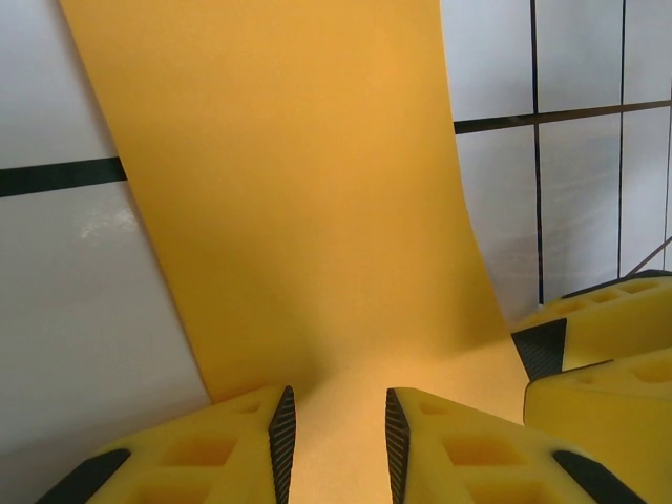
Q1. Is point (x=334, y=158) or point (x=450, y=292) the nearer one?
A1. Point (x=334, y=158)

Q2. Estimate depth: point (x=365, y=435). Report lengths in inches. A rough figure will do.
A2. 5 inches

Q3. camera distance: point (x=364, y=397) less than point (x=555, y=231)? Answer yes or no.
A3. Yes

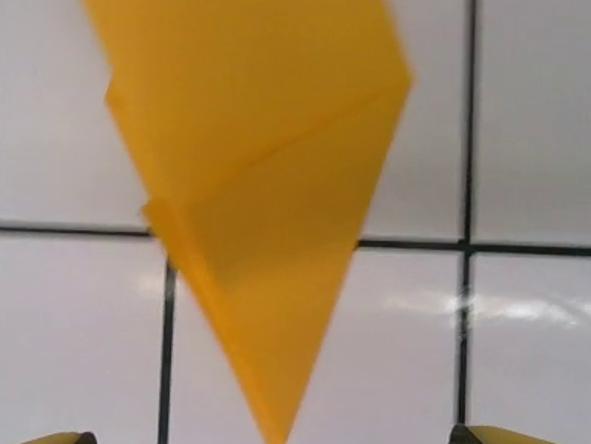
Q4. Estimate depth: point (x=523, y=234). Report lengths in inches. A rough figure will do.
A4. 8 inches

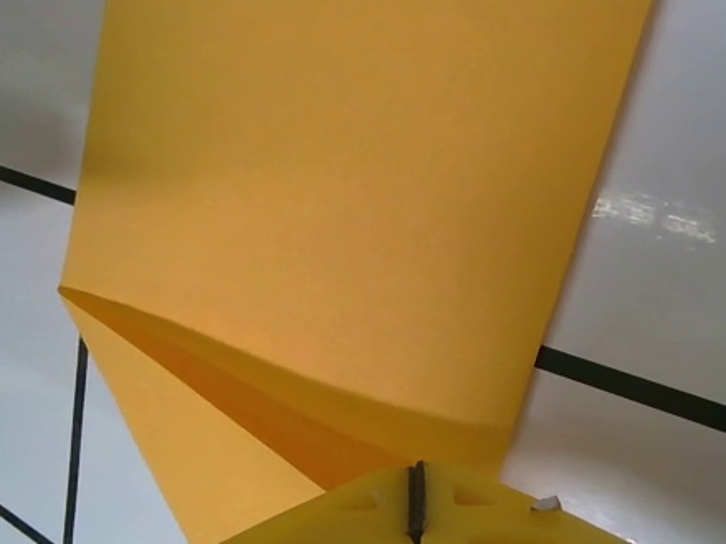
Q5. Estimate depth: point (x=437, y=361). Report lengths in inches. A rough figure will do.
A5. 5 inches

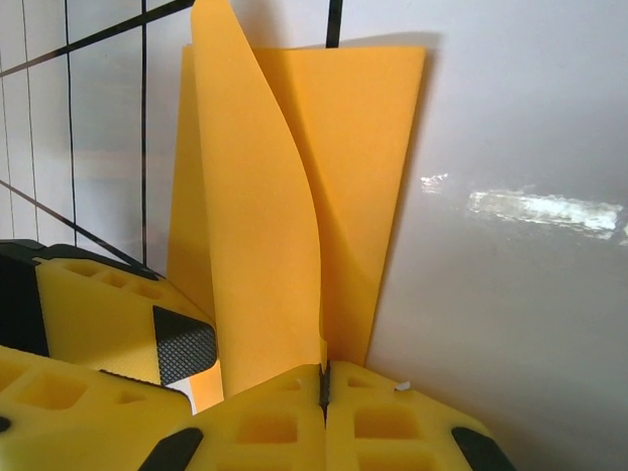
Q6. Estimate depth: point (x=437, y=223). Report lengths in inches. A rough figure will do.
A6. 3 inches

